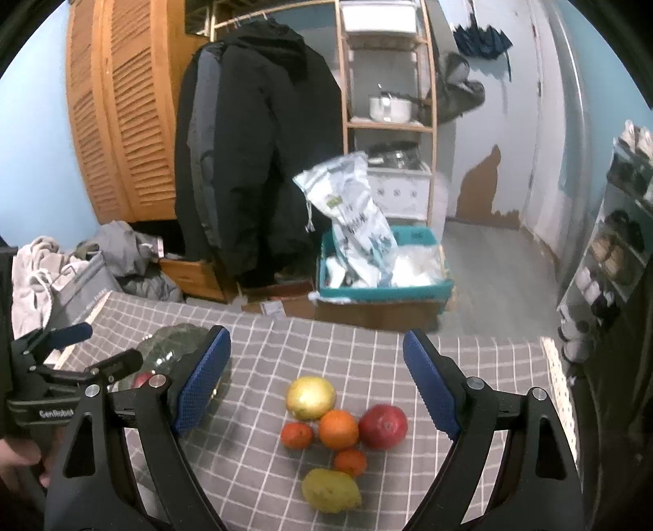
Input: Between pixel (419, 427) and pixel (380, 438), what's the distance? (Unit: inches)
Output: roughly 3.5 in
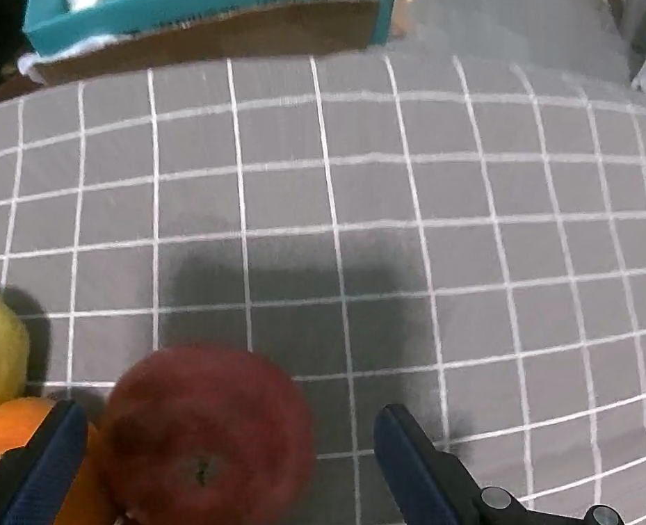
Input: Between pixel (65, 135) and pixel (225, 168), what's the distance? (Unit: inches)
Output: roughly 3.6 in
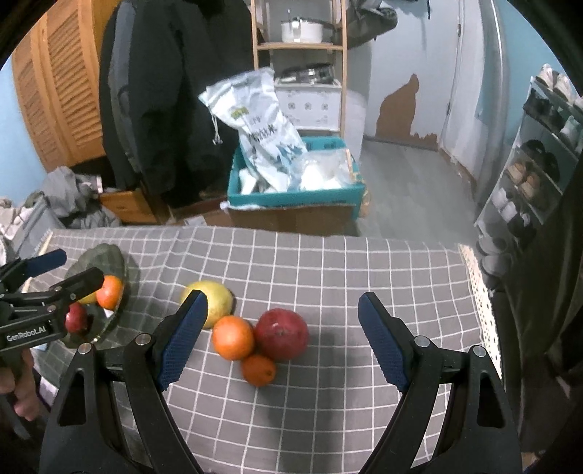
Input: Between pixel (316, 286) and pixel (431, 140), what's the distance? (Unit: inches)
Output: roughly 68.6 in
